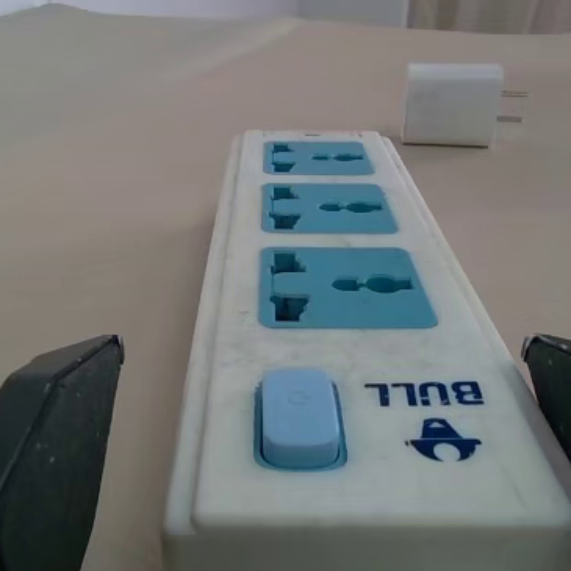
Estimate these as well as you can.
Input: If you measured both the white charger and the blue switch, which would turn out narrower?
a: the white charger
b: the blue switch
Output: b
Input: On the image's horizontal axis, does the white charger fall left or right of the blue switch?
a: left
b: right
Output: b
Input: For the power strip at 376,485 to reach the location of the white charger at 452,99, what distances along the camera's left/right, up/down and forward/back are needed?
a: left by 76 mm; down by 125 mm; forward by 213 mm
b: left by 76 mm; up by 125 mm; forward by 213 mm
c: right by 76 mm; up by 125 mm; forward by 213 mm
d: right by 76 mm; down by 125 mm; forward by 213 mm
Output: c
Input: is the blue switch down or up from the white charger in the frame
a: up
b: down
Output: b
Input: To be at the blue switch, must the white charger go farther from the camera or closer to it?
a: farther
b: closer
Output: b
